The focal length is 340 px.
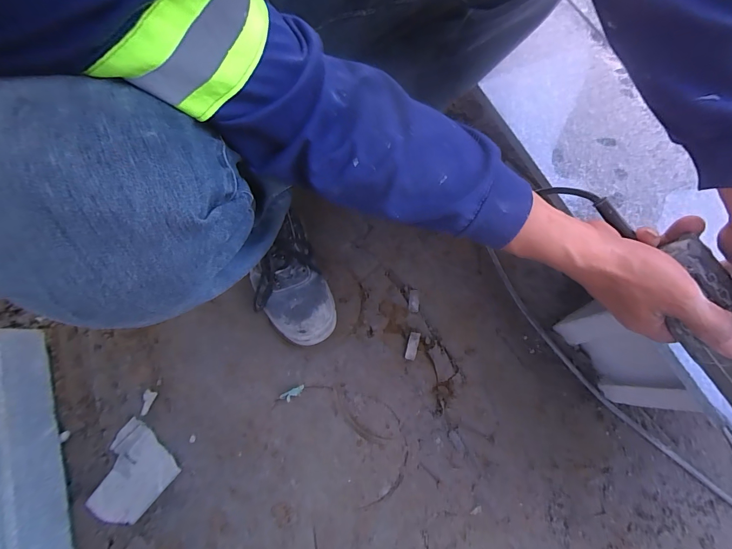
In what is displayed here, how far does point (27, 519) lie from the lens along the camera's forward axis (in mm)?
441

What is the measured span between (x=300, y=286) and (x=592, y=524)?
550 millimetres

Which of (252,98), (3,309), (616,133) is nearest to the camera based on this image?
(252,98)

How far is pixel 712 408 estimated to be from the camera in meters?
0.35

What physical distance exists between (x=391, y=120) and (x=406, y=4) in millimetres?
179

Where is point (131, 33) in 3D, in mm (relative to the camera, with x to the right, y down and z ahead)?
(-105, -108, 151)

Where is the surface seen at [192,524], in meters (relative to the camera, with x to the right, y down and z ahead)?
(-0.257, 0.370, 0.499)

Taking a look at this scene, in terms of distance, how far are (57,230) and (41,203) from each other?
11 mm

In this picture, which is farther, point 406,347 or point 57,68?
point 406,347

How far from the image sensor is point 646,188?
1.393 feet

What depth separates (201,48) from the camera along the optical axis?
17.2 cm

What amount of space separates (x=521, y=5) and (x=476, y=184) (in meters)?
0.21

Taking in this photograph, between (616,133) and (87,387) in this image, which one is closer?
(616,133)

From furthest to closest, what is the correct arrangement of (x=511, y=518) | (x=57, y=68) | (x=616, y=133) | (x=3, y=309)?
1. (x=3, y=309)
2. (x=511, y=518)
3. (x=616, y=133)
4. (x=57, y=68)

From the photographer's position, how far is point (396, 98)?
277 mm

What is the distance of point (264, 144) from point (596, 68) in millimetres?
517

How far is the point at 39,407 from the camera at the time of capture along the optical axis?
50.5 centimetres

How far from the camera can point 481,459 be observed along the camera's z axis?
52.5cm

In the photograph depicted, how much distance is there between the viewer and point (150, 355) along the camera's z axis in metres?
0.56

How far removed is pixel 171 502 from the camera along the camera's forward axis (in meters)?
0.51

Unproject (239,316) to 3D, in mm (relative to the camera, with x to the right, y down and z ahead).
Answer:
(-219, 72, 583)

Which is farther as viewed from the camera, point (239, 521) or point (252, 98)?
point (239, 521)

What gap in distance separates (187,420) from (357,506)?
0.29 meters
